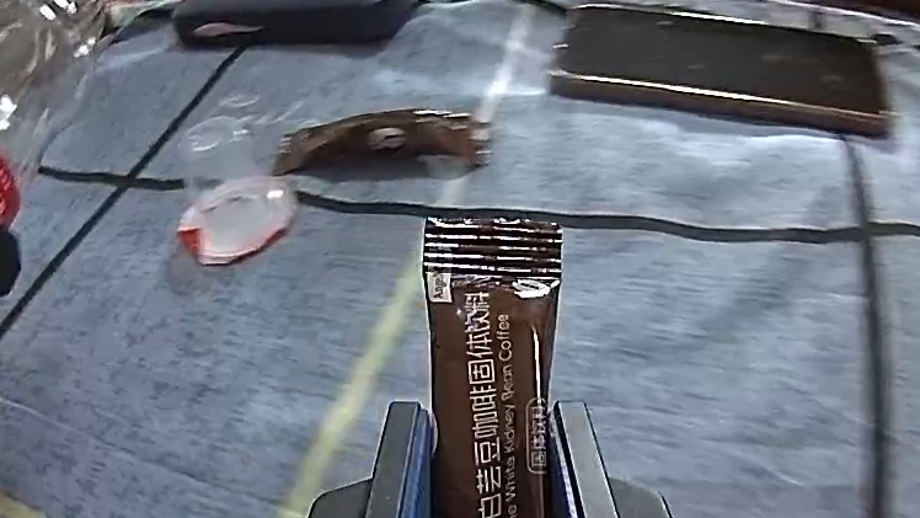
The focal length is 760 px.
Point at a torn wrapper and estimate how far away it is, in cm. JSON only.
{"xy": [391, 142], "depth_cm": 30.2}
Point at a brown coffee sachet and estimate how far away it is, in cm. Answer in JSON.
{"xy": [492, 410], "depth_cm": 10.8}
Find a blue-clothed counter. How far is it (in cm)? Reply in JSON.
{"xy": [742, 287], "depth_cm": 23.5}
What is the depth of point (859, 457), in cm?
18.4
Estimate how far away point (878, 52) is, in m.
0.332
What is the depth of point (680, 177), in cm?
27.7
